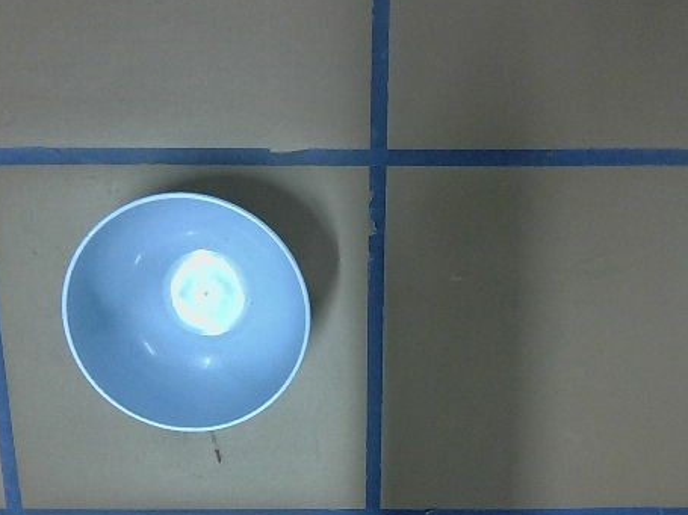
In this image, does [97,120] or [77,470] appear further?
[77,470]

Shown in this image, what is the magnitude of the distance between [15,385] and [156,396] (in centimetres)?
11.0

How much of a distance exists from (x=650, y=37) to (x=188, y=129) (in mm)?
273

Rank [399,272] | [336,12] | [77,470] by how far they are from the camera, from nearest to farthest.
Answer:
1. [336,12]
2. [399,272]
3. [77,470]

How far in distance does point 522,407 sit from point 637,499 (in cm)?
10.5

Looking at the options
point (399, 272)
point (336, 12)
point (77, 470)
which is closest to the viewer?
point (336, 12)

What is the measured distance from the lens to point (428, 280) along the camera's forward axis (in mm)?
436

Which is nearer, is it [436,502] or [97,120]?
[97,120]

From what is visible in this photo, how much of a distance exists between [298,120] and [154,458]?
24.0cm

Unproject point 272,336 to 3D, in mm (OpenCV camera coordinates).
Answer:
(-42, 47, 416)

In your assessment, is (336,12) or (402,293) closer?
(336,12)

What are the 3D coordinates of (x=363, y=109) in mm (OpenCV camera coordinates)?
(12, -87, 416)

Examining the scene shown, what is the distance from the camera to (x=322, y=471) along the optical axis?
1.515ft

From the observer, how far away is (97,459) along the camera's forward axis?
46.3 centimetres

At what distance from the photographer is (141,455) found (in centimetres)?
46.2

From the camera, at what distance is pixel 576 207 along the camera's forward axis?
42.5 centimetres

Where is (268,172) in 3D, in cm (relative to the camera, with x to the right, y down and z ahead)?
(-4.5, -5.1, 42.6)

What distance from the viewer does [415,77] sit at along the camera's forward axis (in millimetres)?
412

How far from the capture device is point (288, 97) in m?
0.42

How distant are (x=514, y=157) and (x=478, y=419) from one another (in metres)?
0.17

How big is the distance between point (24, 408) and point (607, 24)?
0.43 metres

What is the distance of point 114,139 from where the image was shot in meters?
0.42

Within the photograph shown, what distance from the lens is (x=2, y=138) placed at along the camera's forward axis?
422mm
